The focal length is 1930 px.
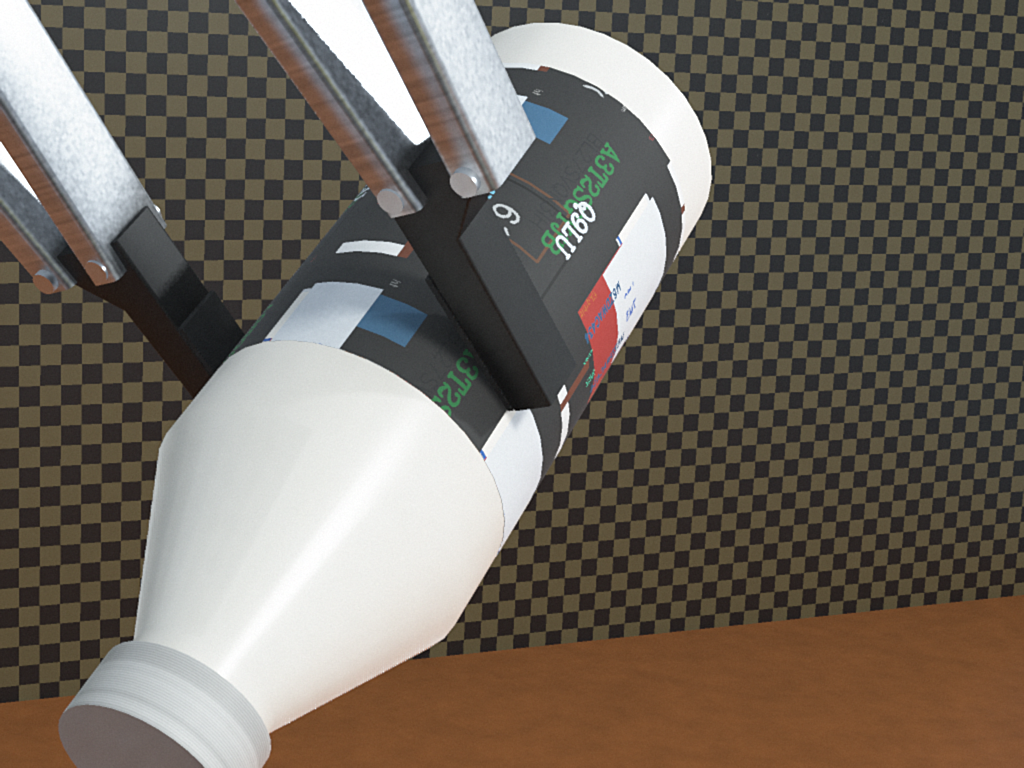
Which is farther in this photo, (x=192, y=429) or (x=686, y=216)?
(x=686, y=216)

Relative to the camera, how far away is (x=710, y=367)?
3.541m

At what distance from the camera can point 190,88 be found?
3.029 m

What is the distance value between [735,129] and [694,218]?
10.262ft

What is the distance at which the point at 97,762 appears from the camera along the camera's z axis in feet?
0.979

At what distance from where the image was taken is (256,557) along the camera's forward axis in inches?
11.78

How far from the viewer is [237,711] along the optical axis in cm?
29.1

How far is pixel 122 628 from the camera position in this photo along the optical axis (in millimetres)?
3148

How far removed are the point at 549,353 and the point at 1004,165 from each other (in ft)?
11.734

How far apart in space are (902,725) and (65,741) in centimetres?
301.3

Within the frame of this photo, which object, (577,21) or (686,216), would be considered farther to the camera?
(577,21)

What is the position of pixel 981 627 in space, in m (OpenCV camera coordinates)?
(0.910, 0.472, 3.737)

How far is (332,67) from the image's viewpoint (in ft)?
0.950

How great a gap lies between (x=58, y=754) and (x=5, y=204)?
2672mm

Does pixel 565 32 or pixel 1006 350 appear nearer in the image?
pixel 565 32

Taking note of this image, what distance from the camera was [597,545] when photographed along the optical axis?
3.508 metres

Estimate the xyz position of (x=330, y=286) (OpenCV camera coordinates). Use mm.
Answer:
(-31, -17, 331)
